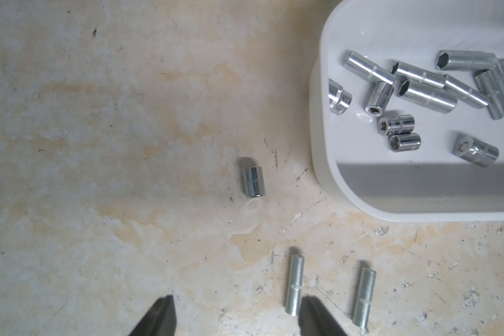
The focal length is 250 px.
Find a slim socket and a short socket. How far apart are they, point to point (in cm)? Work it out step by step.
Slim socket: at (408, 71), depth ≈ 23.9 cm
Short socket: at (396, 125), depth ≈ 23.4 cm
Gap in the image plane ≈ 5.2 cm
Depth gap = 23.9 − 23.4 = 0.5 cm
Straight-line distance = √(gap in the image plane² + depth gap²) = √(5.2² + 0.5²) = 5.2 cm
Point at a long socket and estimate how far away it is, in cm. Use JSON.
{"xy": [293, 299], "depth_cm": 21.7}
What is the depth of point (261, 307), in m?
0.218
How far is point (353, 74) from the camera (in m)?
0.245
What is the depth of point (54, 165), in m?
0.226
